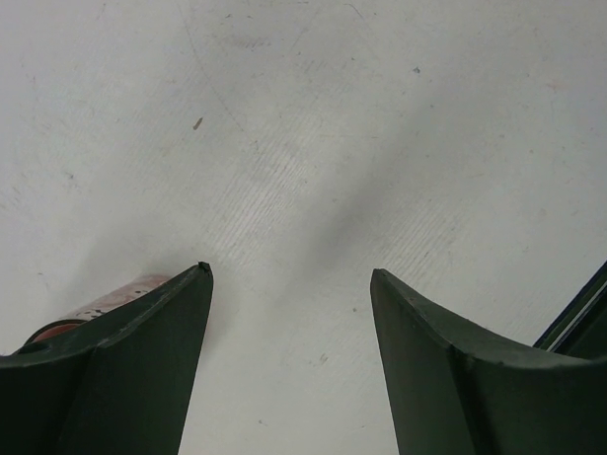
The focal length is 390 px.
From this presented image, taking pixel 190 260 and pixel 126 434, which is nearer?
pixel 126 434

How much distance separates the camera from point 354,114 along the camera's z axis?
0.318m

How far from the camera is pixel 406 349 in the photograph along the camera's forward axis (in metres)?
0.098

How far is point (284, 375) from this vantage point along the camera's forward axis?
34.7 centimetres

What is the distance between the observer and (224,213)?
0.333 meters

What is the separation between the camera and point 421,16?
0.306 m

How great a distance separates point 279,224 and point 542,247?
0.723 feet

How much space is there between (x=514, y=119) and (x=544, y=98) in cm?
2.8

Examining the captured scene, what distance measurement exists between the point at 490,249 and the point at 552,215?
0.057 m

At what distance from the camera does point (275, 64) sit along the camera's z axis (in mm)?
317

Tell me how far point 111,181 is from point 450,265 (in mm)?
301

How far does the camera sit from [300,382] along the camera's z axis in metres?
0.347

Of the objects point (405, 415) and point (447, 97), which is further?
point (447, 97)

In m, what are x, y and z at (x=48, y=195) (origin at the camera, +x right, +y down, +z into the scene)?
(-0.226, -0.028, 0.340)

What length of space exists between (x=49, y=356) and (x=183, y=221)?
27.7cm

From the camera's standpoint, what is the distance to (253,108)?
0.322m

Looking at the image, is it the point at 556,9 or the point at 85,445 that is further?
the point at 556,9

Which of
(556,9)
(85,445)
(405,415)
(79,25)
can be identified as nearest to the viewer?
(85,445)

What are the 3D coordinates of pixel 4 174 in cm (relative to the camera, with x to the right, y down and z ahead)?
(-26.6, -4.7, 34.0)

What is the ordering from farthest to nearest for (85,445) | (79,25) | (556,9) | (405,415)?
(79,25) → (556,9) → (405,415) → (85,445)

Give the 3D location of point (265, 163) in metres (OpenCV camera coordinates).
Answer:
(-0.032, -0.054, 0.327)

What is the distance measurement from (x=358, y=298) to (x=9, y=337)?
0.328 metres

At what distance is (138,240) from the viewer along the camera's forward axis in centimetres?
34.1
